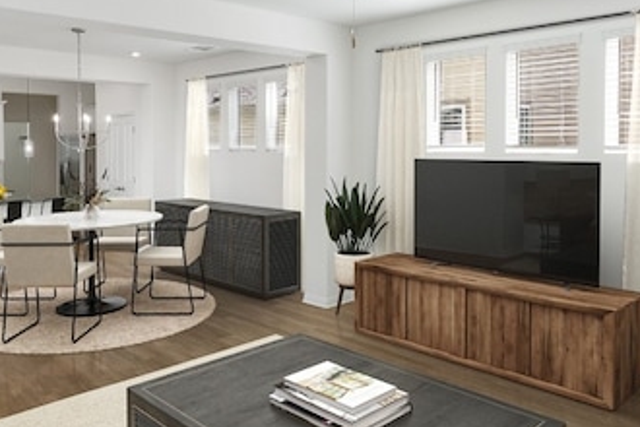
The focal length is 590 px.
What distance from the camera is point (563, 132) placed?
172 inches

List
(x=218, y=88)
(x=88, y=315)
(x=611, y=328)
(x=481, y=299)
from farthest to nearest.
(x=218, y=88)
(x=88, y=315)
(x=481, y=299)
(x=611, y=328)

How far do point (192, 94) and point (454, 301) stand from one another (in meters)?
4.90

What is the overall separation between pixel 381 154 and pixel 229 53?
2737 millimetres

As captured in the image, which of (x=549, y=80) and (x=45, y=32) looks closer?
(x=549, y=80)

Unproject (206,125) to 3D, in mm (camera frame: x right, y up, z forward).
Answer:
(-1476, 1162, 7656)

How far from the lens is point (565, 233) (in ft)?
13.2

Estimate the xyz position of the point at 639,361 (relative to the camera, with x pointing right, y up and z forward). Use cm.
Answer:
(204, -94, 386)

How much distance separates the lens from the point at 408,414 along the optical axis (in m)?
2.44

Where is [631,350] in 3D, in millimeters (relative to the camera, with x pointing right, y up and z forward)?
(1925, -835, 3735)

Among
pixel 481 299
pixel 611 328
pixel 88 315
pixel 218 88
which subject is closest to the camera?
pixel 611 328

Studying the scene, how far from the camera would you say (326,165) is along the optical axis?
563cm

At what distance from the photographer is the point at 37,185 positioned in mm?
10048

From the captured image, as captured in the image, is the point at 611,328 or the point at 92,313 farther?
the point at 92,313

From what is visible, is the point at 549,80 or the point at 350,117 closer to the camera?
the point at 549,80

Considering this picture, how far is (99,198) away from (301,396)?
13.0 feet

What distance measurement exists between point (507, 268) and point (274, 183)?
10.6 feet

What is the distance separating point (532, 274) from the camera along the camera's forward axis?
13.8 feet

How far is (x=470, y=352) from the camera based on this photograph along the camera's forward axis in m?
4.23

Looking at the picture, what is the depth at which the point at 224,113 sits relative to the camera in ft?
24.4

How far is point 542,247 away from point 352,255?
1756mm

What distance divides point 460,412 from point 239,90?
556 cm

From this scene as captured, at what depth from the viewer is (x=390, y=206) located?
216 inches
